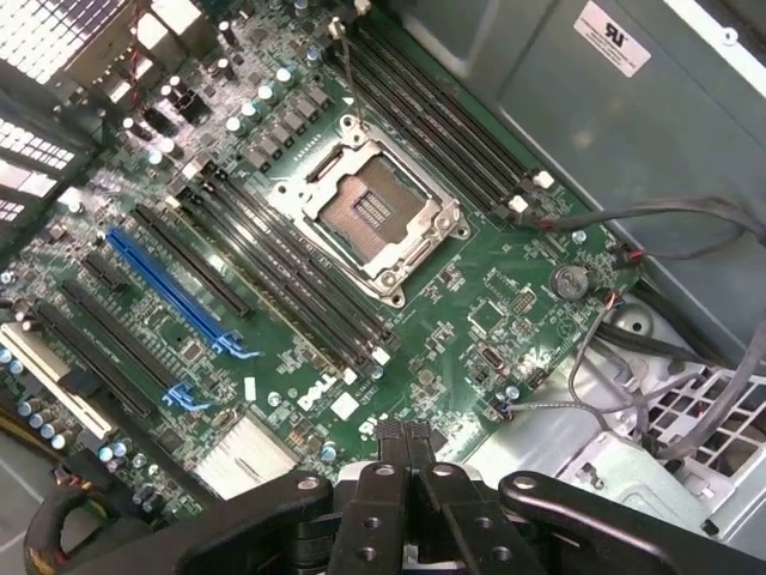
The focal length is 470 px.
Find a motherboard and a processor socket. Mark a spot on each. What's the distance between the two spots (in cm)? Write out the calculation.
Motherboard: pixel (293, 260), depth ≈ 27.9 cm
Processor socket: pixel (368, 206), depth ≈ 28.0 cm
Gap across the image ≈ 5.4 cm
Depth gap = 28.0 − 27.9 = 0.1 cm
Straight-line distance = √(gap across the image² + depth gap²) = √(5.4² + 0.1²) = 5.4 cm
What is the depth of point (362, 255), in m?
0.279
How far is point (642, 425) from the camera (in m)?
0.275
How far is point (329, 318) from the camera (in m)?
0.279
